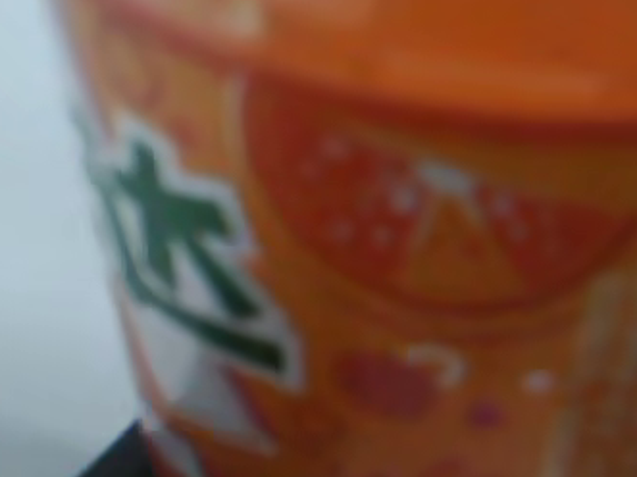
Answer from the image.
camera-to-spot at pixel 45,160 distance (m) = 0.279
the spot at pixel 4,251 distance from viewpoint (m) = 0.256
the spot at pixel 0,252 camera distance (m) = 0.256
